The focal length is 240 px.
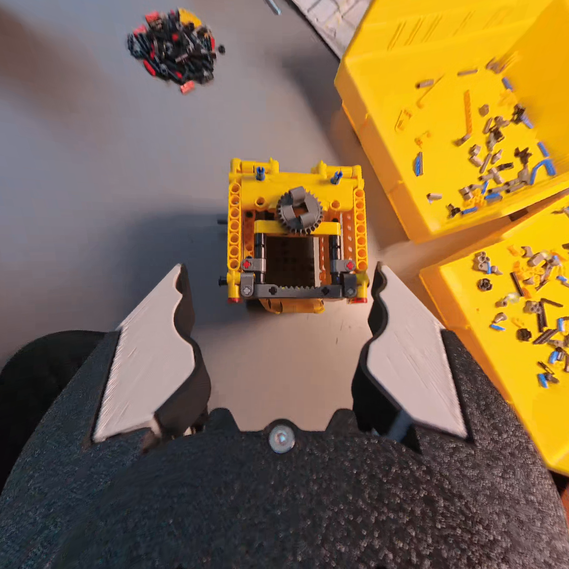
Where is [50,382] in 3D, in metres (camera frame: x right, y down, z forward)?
(-0.180, 0.075, 0.184)

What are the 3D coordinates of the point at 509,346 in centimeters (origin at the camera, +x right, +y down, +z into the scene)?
(25.9, 7.2, 27.5)

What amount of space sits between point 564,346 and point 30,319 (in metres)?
0.56

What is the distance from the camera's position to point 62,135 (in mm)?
231

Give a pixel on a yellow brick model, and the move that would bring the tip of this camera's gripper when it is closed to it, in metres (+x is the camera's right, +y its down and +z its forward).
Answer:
(295, 234), offset (0.007, -0.016, -0.008)

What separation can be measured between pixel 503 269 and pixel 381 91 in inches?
10.43

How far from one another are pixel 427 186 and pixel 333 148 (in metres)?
0.12

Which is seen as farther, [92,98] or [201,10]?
[201,10]

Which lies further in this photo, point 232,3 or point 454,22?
point 232,3

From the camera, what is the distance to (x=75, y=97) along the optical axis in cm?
23.8

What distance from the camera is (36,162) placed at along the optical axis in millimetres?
223

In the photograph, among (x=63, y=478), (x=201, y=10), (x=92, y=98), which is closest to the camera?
(x=63, y=478)

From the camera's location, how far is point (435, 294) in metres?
0.24

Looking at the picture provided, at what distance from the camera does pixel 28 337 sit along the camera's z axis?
0.20m

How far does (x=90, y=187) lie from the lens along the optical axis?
0.23m

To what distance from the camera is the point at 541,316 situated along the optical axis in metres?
0.28

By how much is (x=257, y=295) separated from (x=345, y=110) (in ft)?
0.91

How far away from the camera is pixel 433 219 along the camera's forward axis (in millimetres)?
227
